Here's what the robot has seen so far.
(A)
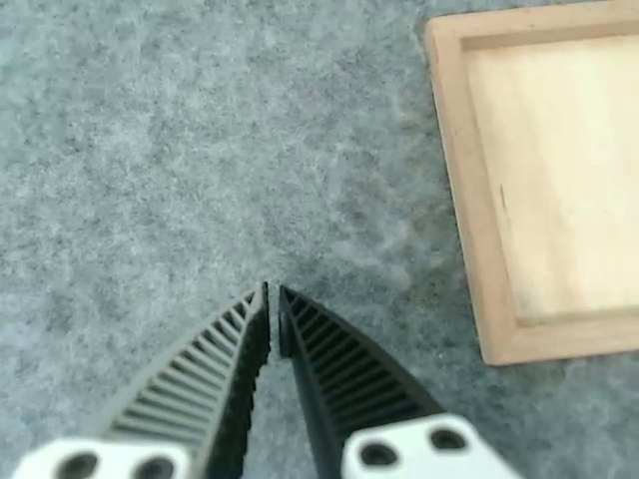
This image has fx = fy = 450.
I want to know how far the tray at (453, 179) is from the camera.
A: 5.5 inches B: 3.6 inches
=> A
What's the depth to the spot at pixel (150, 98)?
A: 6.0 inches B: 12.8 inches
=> A
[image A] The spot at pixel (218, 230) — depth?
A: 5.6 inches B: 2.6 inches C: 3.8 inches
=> A
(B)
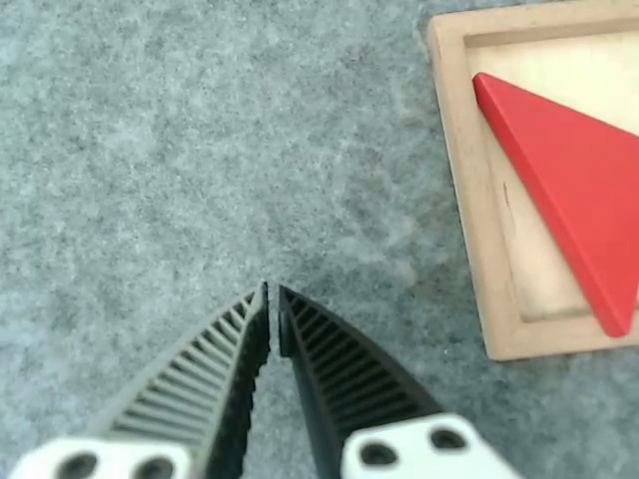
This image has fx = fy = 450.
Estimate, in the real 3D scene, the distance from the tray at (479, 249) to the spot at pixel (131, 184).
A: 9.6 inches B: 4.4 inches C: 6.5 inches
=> B
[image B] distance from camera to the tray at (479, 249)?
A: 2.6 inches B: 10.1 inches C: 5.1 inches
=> C
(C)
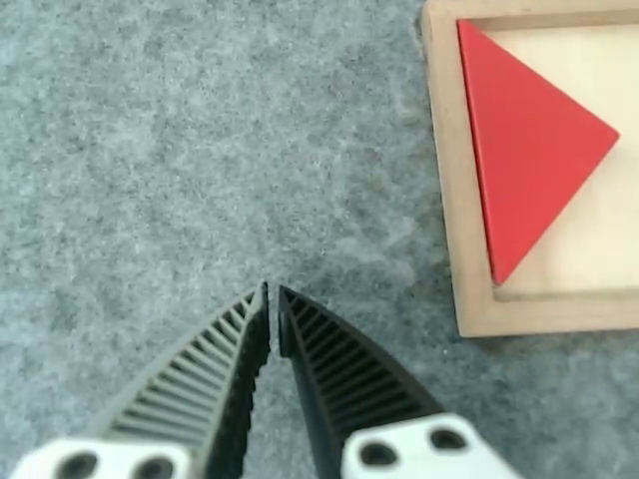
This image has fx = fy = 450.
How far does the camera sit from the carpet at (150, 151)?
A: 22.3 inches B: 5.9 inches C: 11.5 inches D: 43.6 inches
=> B
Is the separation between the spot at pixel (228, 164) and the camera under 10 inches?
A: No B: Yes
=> B
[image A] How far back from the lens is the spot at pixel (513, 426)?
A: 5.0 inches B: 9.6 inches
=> A
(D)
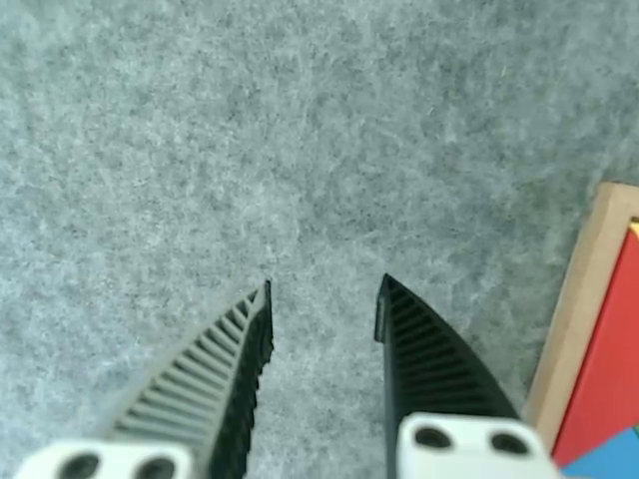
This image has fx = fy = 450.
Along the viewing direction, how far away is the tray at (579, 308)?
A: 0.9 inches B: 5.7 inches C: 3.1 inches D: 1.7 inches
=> B
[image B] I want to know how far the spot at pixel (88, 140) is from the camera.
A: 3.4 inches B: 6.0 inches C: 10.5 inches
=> B
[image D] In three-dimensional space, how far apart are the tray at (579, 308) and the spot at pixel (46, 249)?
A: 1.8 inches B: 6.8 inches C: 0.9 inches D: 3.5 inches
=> B
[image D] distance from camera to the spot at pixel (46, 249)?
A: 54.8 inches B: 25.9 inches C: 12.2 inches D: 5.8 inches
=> D
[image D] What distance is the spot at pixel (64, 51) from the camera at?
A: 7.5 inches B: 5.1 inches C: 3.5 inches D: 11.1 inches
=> B
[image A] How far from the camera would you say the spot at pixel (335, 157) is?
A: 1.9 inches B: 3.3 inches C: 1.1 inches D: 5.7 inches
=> D
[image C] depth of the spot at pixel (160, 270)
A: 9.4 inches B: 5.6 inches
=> B
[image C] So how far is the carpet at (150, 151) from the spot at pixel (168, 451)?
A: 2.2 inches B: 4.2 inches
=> B
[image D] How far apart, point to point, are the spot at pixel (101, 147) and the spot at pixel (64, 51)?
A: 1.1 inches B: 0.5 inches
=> A
